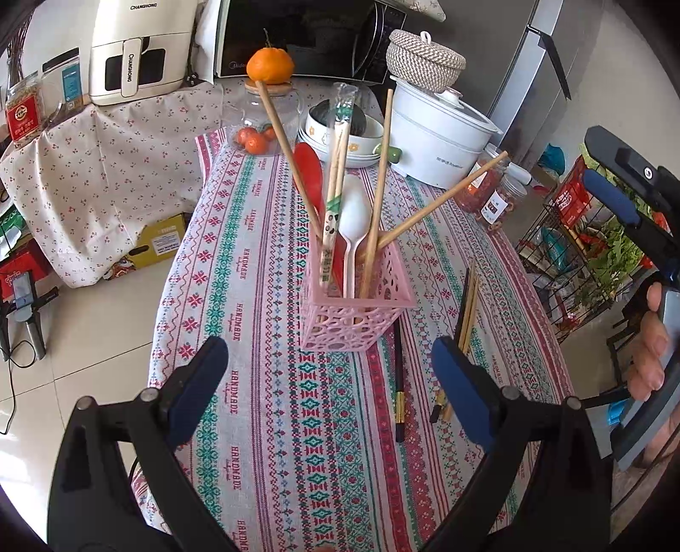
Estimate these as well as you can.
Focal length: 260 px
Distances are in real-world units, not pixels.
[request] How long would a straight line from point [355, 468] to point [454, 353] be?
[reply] It's about 165 millimetres.
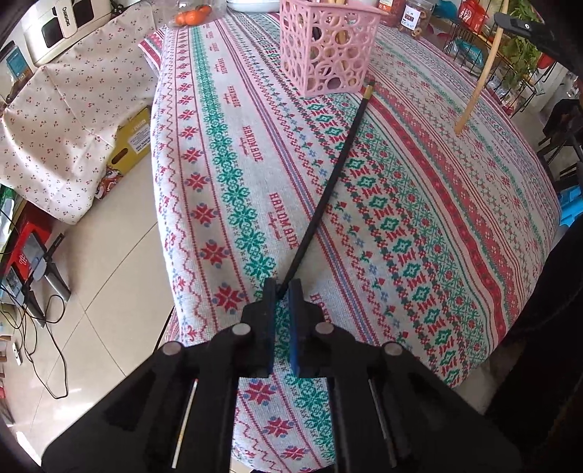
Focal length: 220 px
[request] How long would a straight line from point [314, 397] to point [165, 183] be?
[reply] It's about 170 millimetres.
